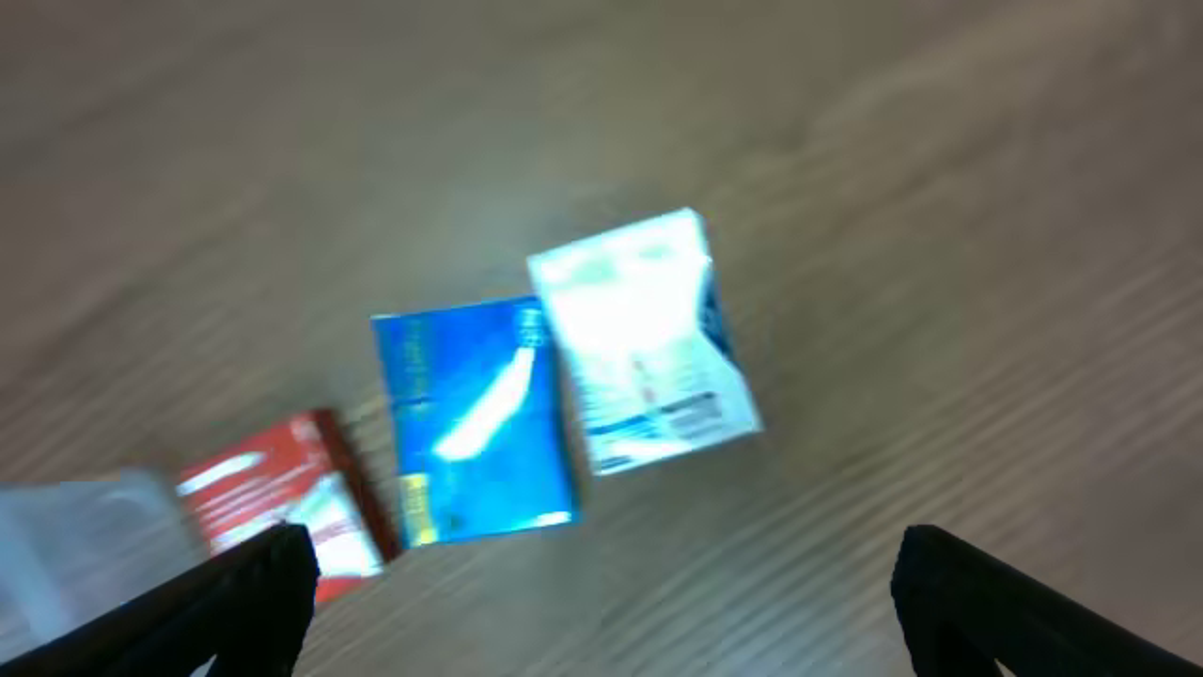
Q: Is the white box at [641, 339] less broad than 20 cm?
A: yes
Q: To reach the red box at [282, 499], which way would the blue box at [476, 418] need to slide across the image, right or left?
A: left
Q: From the camera's view, to reach the white box at [641, 339], which way must the red box at [282, 499] travel horizontally?
A: right
Q: From the white box at [641, 339], is the red box at [282, 499] down or up in the frame?
A: down
